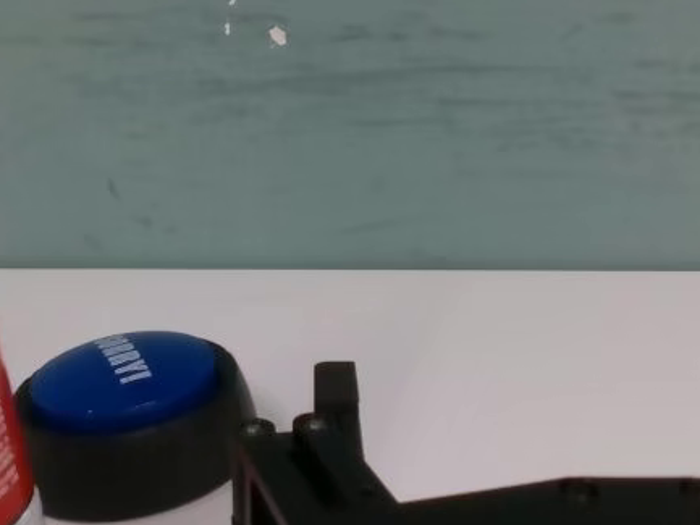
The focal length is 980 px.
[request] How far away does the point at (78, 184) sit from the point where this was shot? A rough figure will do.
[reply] From the viewpoint of this photo, the point at (78, 184) is 21 inches away.
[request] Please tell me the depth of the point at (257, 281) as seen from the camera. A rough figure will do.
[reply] From the lens, the point at (257, 281) is about 20 inches away.
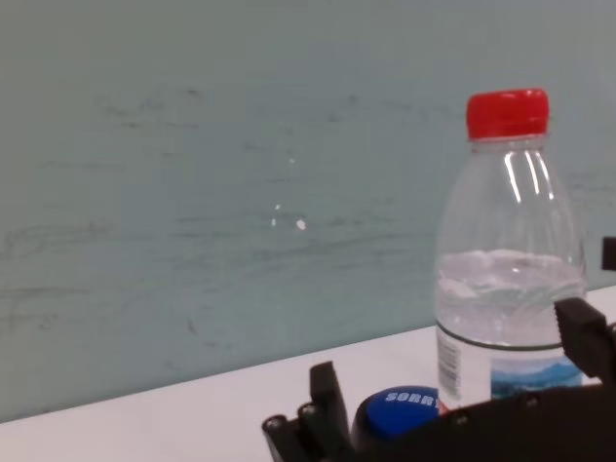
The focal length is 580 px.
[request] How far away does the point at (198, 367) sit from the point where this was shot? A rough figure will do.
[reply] From the viewpoint of this photo, the point at (198, 367) is 20 inches away.
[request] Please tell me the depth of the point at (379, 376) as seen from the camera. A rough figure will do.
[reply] From the lens, the point at (379, 376) is about 20 inches away.
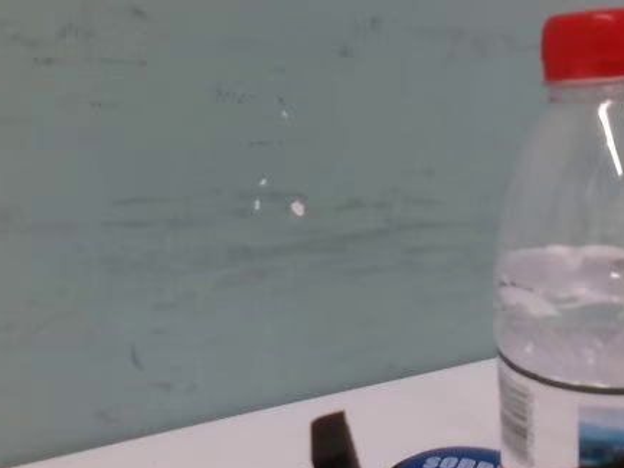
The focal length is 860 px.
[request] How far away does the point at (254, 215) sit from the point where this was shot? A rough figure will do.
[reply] From the viewpoint of this photo, the point at (254, 215) is 20 inches away.
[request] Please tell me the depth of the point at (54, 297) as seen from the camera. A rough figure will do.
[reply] From the lens, the point at (54, 297) is about 19 inches away.
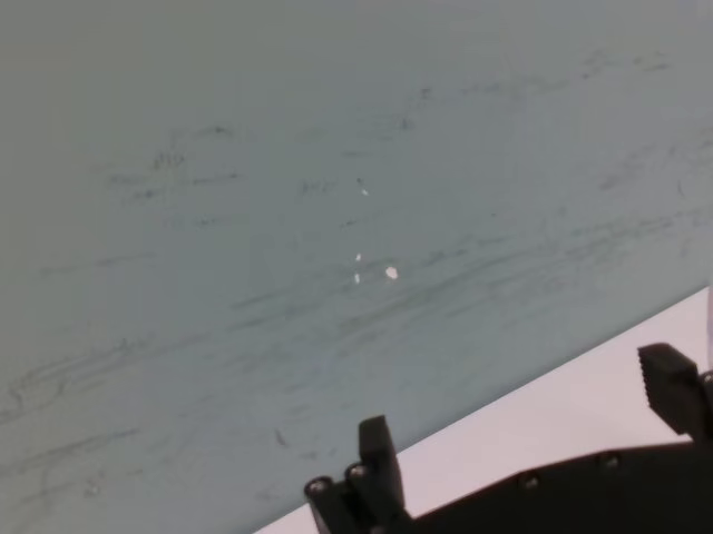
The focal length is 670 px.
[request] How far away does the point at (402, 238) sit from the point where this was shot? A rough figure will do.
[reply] From the viewpoint of this photo, the point at (402, 238) is 18 inches away.
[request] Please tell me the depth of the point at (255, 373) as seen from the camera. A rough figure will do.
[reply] From the lens, the point at (255, 373) is about 16 inches away.
